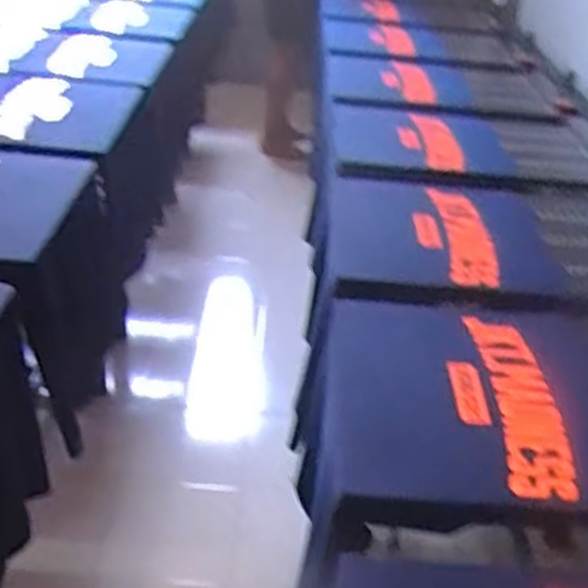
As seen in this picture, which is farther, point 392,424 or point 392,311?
point 392,311

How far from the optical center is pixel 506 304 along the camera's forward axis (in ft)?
3.80

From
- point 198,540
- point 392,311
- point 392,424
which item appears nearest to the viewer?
point 392,424

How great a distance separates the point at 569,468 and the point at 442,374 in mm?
192

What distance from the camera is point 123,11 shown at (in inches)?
91.40

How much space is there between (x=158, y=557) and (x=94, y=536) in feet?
0.52

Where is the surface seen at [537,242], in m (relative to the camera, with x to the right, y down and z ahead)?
(0.408, -0.082, 1.313)

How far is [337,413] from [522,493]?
0.934 feet

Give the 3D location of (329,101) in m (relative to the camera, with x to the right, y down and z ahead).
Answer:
(0.101, -0.520, 2.211)

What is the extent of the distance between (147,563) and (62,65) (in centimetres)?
129.5

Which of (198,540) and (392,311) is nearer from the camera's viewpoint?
(392,311)

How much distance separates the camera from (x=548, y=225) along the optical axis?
1.42 m

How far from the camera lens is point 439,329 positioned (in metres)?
1.06

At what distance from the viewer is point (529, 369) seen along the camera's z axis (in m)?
1.02

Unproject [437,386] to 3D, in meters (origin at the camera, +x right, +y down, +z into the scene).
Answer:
(0.179, 0.116, 0.967)

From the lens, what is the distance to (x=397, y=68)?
210.7cm

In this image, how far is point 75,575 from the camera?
65.33 inches

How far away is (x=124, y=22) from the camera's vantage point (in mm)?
2378

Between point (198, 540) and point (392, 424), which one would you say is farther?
point (198, 540)

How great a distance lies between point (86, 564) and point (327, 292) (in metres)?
0.91

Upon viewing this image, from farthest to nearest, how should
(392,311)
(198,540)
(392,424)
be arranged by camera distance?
(198,540) > (392,311) > (392,424)

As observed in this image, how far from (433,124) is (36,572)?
1235 millimetres

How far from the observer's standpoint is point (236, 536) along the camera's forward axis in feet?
6.00
